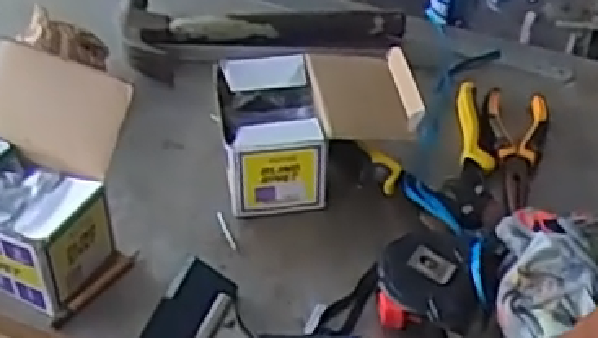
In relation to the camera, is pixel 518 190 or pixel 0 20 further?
pixel 0 20

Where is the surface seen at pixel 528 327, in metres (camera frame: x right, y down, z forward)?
(0.167, 0.115, 0.660)

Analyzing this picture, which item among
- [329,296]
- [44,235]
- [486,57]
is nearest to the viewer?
[44,235]

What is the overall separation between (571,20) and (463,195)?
586 mm

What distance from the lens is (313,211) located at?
77.6 cm

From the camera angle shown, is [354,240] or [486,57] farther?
[486,57]

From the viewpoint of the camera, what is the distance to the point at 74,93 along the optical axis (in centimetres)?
68.2

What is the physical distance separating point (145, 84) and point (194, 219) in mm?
177

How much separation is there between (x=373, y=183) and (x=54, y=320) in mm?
285

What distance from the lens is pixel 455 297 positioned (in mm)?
662

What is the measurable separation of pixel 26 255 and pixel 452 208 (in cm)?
33.5

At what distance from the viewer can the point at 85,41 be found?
82.3cm

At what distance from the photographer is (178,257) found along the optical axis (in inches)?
28.91

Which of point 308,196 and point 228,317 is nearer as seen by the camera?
point 228,317

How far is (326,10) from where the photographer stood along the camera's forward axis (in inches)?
37.46

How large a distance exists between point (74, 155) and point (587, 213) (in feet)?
1.396

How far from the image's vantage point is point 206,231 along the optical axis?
0.757 metres

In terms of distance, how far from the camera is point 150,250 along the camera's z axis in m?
0.749

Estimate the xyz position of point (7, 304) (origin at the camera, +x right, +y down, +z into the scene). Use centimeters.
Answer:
(-22.3, 10.3, 70.9)

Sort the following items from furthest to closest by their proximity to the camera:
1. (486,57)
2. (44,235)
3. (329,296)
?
(486,57) → (329,296) → (44,235)

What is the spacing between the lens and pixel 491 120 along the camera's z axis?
0.843 m

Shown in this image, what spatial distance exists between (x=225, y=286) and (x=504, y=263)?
0.216 metres

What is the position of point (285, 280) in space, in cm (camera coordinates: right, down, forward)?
(-1.0, 8.8, 73.0)
